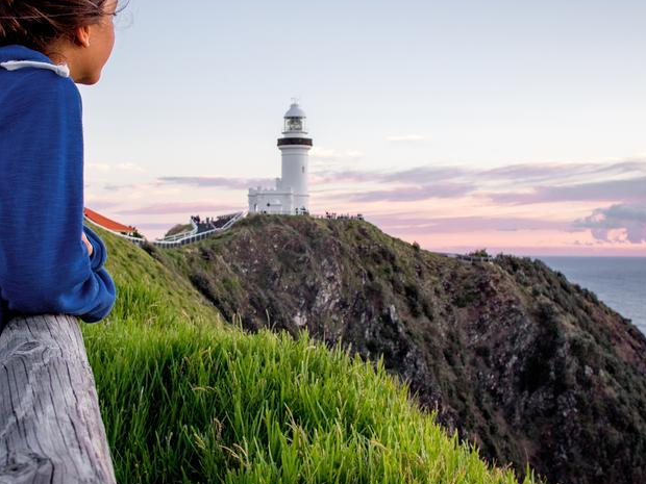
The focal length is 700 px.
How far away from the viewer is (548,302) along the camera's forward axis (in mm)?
54913

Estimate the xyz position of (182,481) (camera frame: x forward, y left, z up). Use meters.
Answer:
(3.29, 0.66, -1.12)

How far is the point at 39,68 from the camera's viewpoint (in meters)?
1.48

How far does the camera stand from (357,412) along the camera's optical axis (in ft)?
13.3

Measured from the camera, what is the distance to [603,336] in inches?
2421

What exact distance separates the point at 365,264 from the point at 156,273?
97.6 feet

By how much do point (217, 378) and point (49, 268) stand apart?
276 centimetres

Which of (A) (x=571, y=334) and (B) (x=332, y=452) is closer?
(B) (x=332, y=452)

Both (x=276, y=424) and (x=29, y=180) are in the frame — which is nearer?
(x=29, y=180)

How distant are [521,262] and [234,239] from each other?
34172 mm

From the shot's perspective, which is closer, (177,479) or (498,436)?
(177,479)

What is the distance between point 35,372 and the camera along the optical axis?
4.58 ft

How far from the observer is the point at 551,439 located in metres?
47.3

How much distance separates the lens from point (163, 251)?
31.0 metres

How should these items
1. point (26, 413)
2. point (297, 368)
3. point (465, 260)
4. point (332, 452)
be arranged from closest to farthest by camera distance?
point (26, 413), point (332, 452), point (297, 368), point (465, 260)

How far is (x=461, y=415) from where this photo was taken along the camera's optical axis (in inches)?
1745

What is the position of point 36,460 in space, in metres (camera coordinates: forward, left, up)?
(1.11, 0.46, -0.35)

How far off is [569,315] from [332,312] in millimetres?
22539

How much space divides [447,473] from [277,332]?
2551mm

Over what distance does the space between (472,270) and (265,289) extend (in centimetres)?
2371

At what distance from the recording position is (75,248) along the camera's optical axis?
4.88 ft

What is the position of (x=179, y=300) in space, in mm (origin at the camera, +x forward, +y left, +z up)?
(14135, 2920, -1187)

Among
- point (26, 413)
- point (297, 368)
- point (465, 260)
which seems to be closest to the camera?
point (26, 413)
